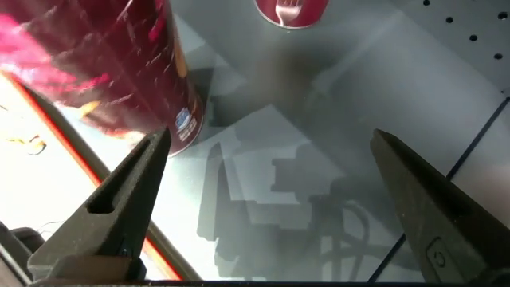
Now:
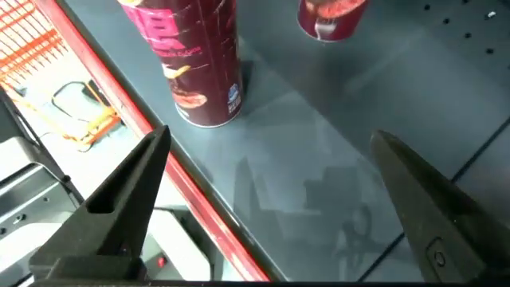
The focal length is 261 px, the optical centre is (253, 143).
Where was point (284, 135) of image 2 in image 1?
[254, 162]
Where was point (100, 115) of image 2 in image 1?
hidden
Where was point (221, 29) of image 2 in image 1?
[143, 43]
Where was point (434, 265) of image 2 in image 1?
on the gripper
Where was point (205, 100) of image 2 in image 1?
[142, 133]
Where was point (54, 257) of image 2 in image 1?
on the gripper
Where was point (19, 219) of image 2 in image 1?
out of view
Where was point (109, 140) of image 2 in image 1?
hidden
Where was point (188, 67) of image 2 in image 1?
[99, 100]
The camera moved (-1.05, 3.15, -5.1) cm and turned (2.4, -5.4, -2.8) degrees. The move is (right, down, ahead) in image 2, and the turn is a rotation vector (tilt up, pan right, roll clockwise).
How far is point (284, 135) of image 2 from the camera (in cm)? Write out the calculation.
Match in image 1: (254, 162)
Lens distortion: small
Without the rotation = (254, 162) rotated by (-2.4, 5.4, 2.8) degrees = (278, 174)
Disparity in y = 174 - 135 = 39 px
Pixels from centre = 174 - 143 = 31 px
Depth = (focal length · move down - pixels from centre · move ahead) / disparity = (261 · 3.15 - 31 · (-5.1)) / 39 = (822.15 - (-158.1)) / 39 = 980.25 / 39 = 25.1 cm
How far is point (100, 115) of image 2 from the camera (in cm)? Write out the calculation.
Match in image 1: hidden, so can't triangulate
Depth ≈ 133.1 cm
